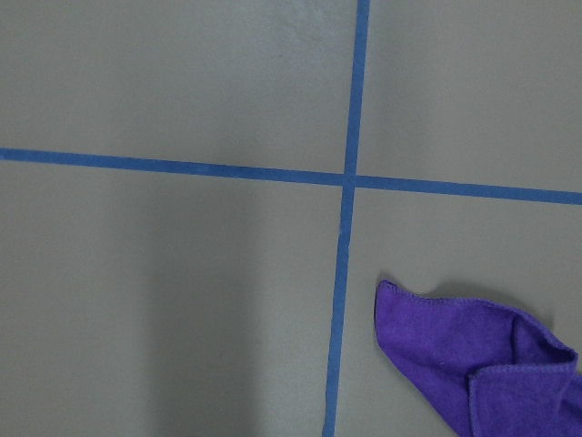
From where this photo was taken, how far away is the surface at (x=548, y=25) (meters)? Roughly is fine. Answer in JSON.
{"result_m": 0.34}
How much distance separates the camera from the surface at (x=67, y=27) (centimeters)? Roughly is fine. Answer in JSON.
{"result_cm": 35}
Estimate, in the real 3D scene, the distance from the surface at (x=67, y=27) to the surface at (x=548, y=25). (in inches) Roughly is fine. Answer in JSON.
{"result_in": 16}
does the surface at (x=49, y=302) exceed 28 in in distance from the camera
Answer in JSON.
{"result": false}
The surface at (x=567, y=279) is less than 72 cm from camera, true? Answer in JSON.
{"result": true}
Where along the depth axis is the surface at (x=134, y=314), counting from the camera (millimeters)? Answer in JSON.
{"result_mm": 345}
